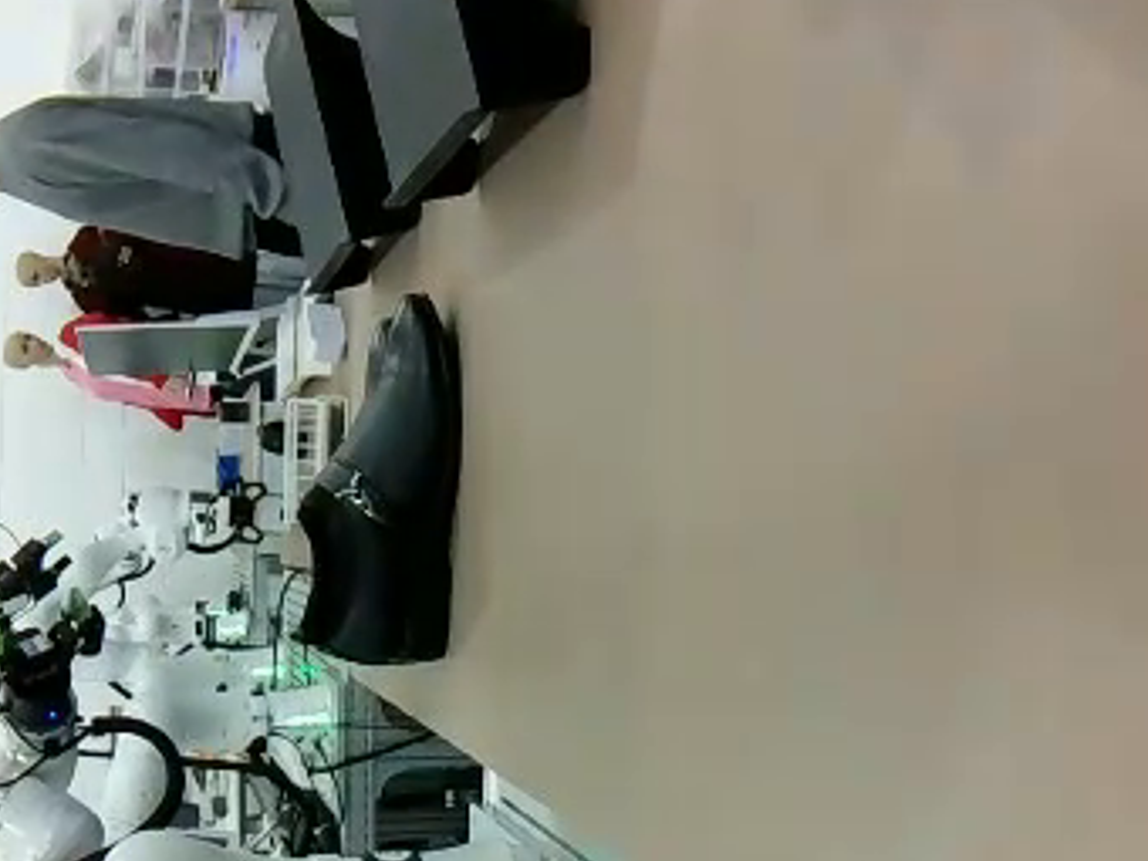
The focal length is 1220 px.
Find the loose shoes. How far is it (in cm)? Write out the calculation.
Position in the image: (373, 484)
Edge pixels: (367, 663), (392, 316)
Span in the image = sqrt((392 - 367)**2 + (663 - 316)**2) = 348 px
Physical span ~ 26.3 cm
Distance = focal length * physical span / span in the image = 1220 * 26.3 / 348 = 92.2 cm
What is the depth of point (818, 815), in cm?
40.1
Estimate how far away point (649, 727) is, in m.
0.541
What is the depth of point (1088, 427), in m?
0.278
